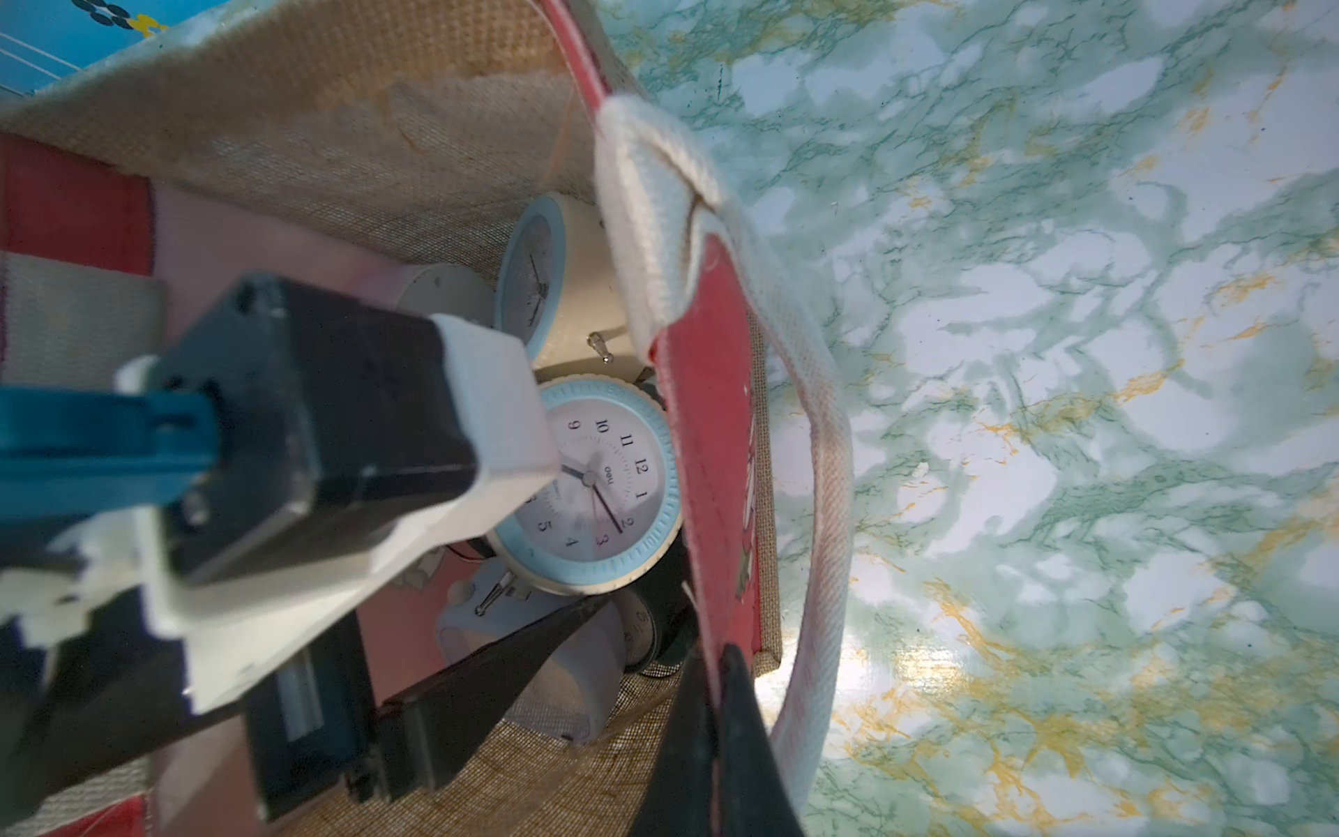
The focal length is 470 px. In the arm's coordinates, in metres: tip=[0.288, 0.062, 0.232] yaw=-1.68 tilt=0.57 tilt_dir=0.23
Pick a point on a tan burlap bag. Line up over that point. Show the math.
Tan burlap bag: pixel (388, 123)
Spot straight below the gripper: (758, 518)
Error right in the picture ≈ -0.107 m
Error up in the picture ≈ 0.141 m
Picture right, in the arm's axes = (cos(yaw), sin(yaw)) = (cos(-1.68), sin(-1.68)) = (-0.109, -0.994)
Picture up, in the arm's axes = (-sin(yaw), cos(yaw)) = (0.994, -0.109)
Move = error right × picture right + error up × picture up = -0.107 × (-0.109, -0.994) + 0.141 × (0.994, -0.109) = (0.152, 0.091) m
New position = tip + move = (0.288, 0.062) + (0.152, 0.091) = (0.440, 0.153) m
Distance to move = √(0.152² + 0.091²) = 0.177 m
Lined up before moving (within 0.02 m)? 0.177 ≥ 0.02, so no
